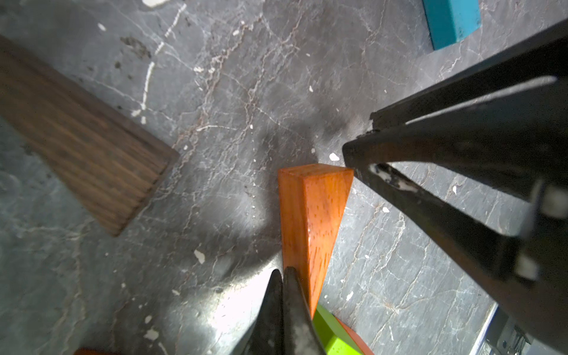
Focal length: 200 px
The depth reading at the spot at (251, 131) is nine centimetres.
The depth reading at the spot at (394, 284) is fourteen centimetres.
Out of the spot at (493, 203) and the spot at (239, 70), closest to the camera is the spot at (239, 70).
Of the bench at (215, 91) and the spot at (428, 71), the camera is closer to the bench at (215, 91).
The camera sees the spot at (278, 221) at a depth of ten centimetres.
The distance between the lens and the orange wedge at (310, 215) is seven centimetres.
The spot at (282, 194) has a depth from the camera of nine centimetres.
